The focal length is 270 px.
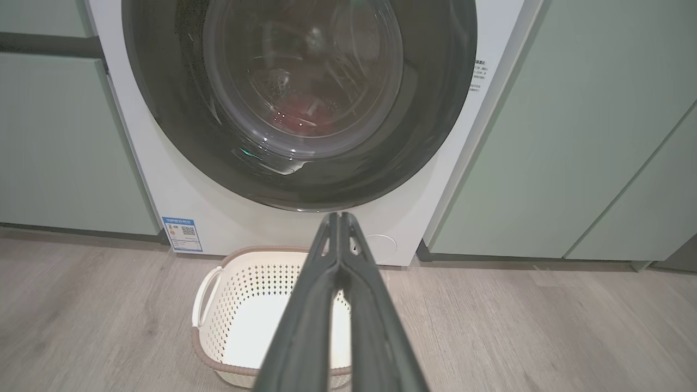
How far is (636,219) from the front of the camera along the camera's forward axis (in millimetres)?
674

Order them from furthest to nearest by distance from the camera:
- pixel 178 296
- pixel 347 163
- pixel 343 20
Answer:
pixel 178 296 > pixel 347 163 > pixel 343 20

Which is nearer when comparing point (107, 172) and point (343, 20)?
point (343, 20)

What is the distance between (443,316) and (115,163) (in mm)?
778

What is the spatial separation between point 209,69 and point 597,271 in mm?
1231

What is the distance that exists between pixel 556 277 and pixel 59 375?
1241 mm

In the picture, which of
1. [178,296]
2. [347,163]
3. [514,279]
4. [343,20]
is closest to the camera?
[343,20]

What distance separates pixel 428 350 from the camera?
57.5cm

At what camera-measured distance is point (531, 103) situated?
0.46 metres

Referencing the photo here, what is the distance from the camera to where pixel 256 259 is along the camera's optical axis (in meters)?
0.56

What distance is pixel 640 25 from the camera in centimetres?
38.8

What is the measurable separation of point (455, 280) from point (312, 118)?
0.59m

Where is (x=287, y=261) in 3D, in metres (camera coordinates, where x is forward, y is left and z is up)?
(0.579, 0.129, -0.161)

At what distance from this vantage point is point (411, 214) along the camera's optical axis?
60.0 cm

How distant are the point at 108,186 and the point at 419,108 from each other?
0.62 meters

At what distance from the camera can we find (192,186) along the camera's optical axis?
0.53 meters

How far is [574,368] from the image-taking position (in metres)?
0.58

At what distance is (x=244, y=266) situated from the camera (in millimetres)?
560

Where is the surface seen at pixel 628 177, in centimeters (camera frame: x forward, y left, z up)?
(58.5, -64.1, 2.2)

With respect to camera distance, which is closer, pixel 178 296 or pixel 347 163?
pixel 347 163

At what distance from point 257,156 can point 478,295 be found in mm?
657

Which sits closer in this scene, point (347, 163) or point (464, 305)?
point (347, 163)

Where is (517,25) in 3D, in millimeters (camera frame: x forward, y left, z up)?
(380, -247, 235)
